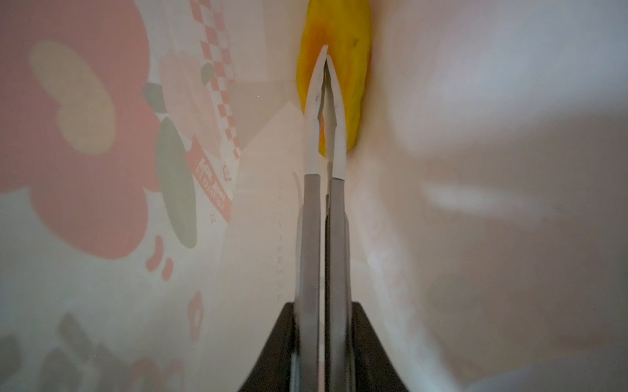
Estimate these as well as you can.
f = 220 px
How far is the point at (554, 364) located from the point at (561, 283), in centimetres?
2.9
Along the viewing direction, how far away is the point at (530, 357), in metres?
0.090
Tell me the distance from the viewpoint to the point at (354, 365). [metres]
0.065
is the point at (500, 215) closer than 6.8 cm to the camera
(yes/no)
no
